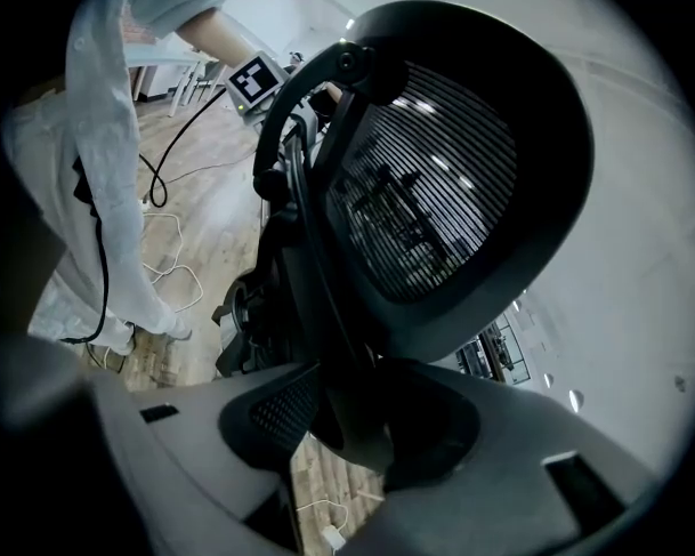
how far away is the spot at pixel (x=256, y=222) from the spot at pixel (x=245, y=185)
(Unit: m) Answer in a sentence. -> The distance of the spot at pixel (x=245, y=185) from the spot at pixel (x=256, y=222) is about 0.52 m.
how far away is the spot at pixel (x=240, y=214) from the spot at pixel (x=235, y=254)
(Unit: m) Answer in a sentence. -> The distance of the spot at pixel (x=235, y=254) from the spot at pixel (x=240, y=214) is about 0.43 m.
how far away is the spot at pixel (x=228, y=185) from the spot at pixel (x=213, y=361)
(Unit: m) Answer in a sentence. -> The distance of the spot at pixel (x=213, y=361) from the spot at pixel (x=228, y=185) is about 1.49 m.
